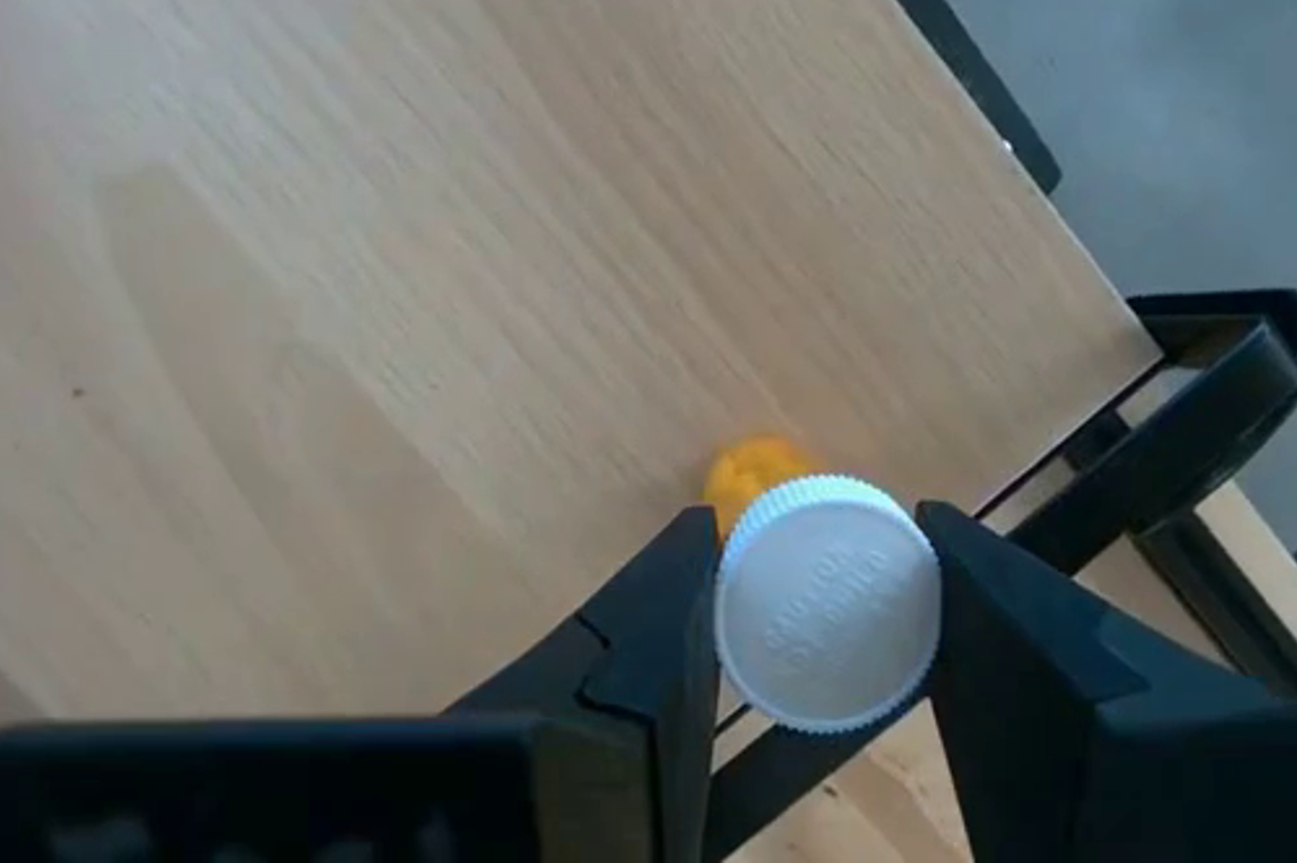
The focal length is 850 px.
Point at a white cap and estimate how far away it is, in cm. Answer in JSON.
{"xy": [825, 599], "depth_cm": 9.1}
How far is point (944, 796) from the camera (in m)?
0.32
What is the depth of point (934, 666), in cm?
9.1
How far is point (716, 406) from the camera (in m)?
0.15
